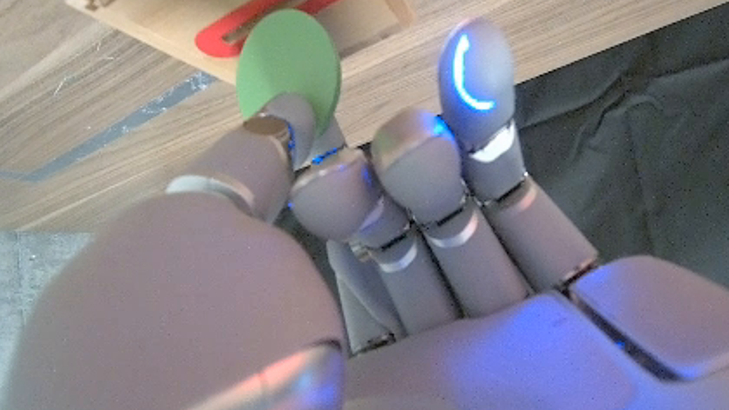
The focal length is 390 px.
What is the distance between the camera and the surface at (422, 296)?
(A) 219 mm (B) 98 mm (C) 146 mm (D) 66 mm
B
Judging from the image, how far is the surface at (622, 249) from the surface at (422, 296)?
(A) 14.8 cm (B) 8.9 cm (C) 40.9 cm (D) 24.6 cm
C
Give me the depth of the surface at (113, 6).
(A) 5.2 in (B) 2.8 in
A
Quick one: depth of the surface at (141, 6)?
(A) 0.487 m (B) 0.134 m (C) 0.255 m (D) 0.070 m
B
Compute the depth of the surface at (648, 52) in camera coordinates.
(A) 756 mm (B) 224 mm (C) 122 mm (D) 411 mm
D
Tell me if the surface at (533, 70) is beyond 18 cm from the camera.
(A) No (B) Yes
B
